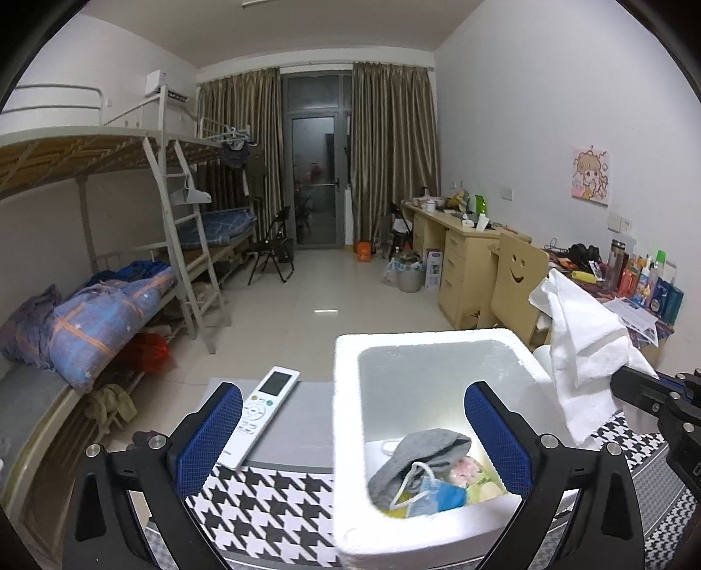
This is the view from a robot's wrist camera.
How far does the camera sit from the spot at <154, 428>? In metres, please. Use a full sentence.
The photo places the spot at <154, 428> at a depth of 1.03m.
What distance separates the spot at <286, 253> from the camera? In metres, please. Use a full sentence.
Relative to the camera, the spot at <286, 253> sits at a depth of 3.20m.
depth from camera for the spot at <476, 240>
In metres, please. Use a full sentence.
As far as I can tell, the spot at <476, 240> is 1.58m from the camera.
I'm trying to tell which is farther from the camera, the spot at <334, 282> or the spot at <501, 108>. Use a full sentence.
Looking at the spot at <334, 282> and the spot at <501, 108>, the one further back is the spot at <334, 282>.
Distance of the spot at <518, 167> from the lens? In metres, please. Use a full sentence.
The photo places the spot at <518, 167> at a depth of 1.60m.
I want to know how far the spot at <248, 230> is from the camera. In metres, please. Use a full sentence.
The camera's distance to the spot at <248, 230> comes out to 3.11m.
Measure how far the spot at <248, 230> and the spot at <334, 282> are from each other. In metres, please. Use a full sentence.
The estimated distance from the spot at <334, 282> to the spot at <248, 230> is 1.35m.
